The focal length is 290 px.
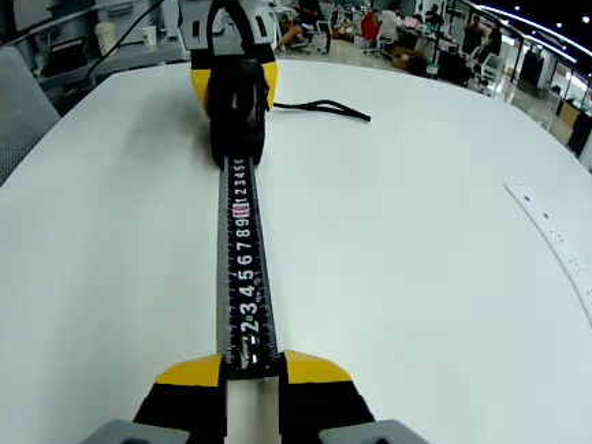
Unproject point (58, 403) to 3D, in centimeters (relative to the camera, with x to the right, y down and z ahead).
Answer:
(-11.2, 9.2, 8.4)

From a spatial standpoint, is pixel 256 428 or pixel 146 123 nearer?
pixel 256 428

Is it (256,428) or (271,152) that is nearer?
(256,428)

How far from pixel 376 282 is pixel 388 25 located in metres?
5.416

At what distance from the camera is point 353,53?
4.237 m

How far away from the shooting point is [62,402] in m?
0.085

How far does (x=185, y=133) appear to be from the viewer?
10.72 inches

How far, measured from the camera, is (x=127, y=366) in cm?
11.0

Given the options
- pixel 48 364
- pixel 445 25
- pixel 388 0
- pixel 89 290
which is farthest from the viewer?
pixel 388 0

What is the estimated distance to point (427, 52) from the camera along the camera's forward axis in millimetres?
3903

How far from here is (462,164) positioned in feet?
0.974

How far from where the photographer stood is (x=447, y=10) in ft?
13.041

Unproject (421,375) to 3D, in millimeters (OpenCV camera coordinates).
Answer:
(69, 79, 127)

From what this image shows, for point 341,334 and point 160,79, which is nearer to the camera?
point 341,334

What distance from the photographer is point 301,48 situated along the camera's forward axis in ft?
12.744

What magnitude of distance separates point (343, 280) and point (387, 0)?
657.2 cm

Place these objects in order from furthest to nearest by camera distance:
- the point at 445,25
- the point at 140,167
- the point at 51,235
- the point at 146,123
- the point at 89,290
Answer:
1. the point at 445,25
2. the point at 146,123
3. the point at 140,167
4. the point at 51,235
5. the point at 89,290

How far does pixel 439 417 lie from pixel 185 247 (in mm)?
176

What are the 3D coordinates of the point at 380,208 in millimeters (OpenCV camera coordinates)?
(66, -10, 218)

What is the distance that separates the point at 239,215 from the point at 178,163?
9.5cm

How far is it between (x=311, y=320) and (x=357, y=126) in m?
0.250

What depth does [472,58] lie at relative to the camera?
394.1 centimetres
